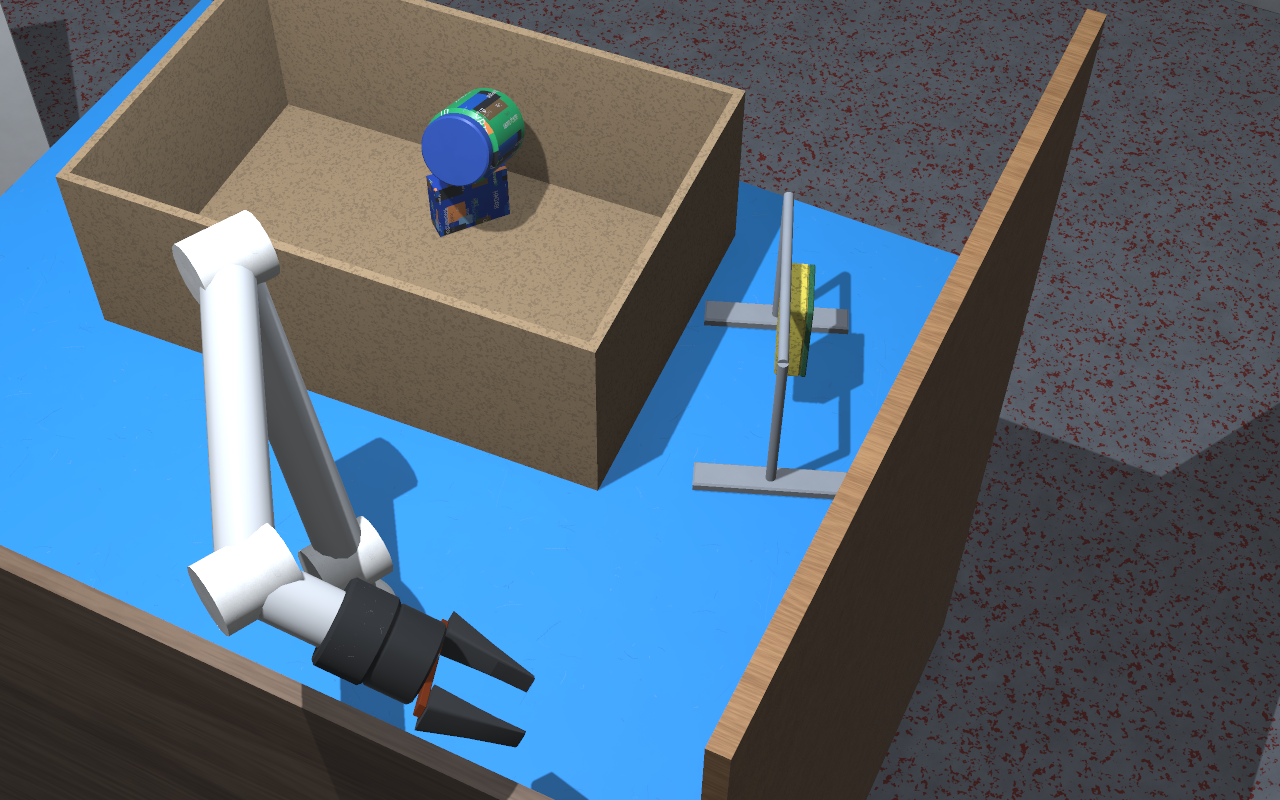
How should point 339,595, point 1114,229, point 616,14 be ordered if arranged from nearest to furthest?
point 339,595 → point 1114,229 → point 616,14

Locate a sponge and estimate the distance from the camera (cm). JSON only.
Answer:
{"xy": [799, 318], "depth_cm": 176.8}

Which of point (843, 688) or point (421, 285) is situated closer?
point (843, 688)

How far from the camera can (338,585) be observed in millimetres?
1600

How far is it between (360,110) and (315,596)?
97.4 centimetres

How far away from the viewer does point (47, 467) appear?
1838 mm

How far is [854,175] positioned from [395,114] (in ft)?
4.223

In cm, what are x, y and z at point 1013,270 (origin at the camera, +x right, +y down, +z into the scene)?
(37.5, -13.0, 177.3)

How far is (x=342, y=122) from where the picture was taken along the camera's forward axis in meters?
2.169

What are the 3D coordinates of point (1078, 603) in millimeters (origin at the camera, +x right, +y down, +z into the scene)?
(656, 304, 2638)

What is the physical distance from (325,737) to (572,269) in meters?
0.682

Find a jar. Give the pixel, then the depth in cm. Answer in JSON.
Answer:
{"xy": [472, 137], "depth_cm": 190.1}

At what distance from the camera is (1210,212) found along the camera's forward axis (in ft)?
10.363

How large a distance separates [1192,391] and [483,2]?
1.571m

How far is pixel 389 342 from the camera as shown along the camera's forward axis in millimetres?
1777

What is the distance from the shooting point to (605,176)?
6.747 feet

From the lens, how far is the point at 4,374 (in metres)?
1.917

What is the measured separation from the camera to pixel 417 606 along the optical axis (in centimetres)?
173.5

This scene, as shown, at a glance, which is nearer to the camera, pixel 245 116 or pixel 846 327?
pixel 846 327
